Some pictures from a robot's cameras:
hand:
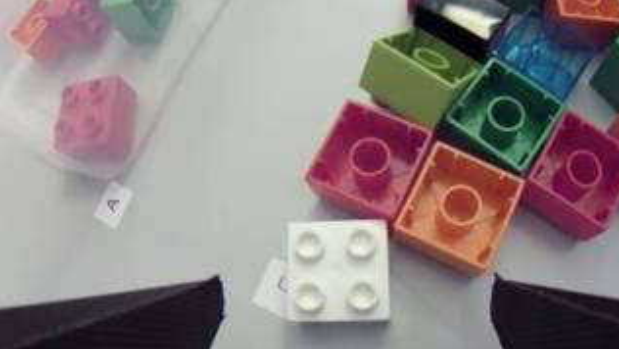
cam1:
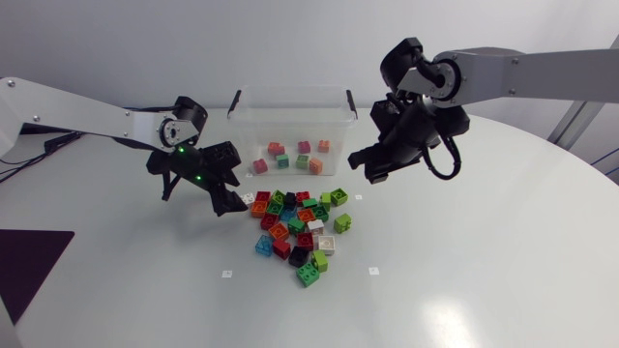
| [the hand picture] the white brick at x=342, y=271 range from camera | 13.3 cm |
